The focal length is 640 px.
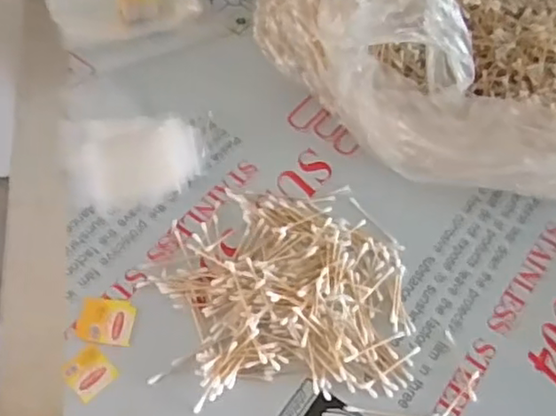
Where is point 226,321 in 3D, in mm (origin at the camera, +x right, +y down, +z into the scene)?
(-49, 109, 609)

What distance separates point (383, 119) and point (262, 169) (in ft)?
0.510

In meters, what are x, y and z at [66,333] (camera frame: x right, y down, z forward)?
(-0.197, 0.117, 0.590)

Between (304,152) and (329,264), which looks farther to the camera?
(304,152)

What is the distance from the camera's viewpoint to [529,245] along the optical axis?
2.325ft

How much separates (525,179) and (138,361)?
15.74 inches

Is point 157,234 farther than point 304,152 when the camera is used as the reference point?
No

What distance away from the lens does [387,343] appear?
2.028 ft

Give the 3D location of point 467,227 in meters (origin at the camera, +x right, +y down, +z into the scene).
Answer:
(0.208, 0.021, 0.710)

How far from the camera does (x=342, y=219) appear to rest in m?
0.687

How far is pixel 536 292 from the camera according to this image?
68.3 centimetres

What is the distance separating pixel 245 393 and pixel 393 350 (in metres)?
0.148

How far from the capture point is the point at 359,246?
0.669 meters

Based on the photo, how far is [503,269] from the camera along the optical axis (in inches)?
27.06

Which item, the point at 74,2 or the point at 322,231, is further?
the point at 74,2

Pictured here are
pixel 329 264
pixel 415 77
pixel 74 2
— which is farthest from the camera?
pixel 74 2

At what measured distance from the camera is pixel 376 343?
0.616 meters

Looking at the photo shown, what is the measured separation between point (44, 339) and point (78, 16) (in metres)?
0.436

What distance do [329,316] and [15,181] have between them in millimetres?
359

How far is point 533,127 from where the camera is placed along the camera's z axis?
0.616 meters

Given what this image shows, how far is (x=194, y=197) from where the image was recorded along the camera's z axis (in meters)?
0.689

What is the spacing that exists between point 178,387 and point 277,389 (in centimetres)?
8.9

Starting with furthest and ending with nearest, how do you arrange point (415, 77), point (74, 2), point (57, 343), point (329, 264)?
point (74, 2)
point (415, 77)
point (329, 264)
point (57, 343)
